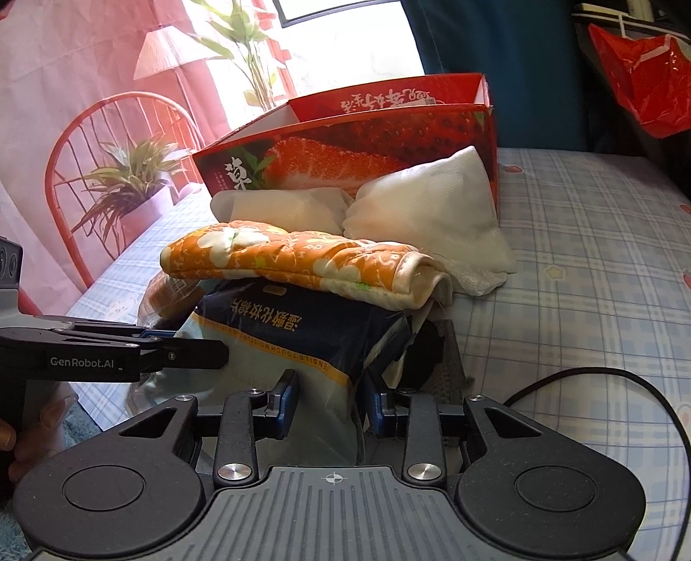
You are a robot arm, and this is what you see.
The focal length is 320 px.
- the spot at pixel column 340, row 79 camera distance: 1668 millimetres.
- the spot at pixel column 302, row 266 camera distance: 135 millimetres.
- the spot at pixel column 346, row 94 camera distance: 403 millimetres.
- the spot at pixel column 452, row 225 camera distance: 185 millimetres.
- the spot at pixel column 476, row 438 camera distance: 69 millimetres.
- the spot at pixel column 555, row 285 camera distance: 207 millimetres.
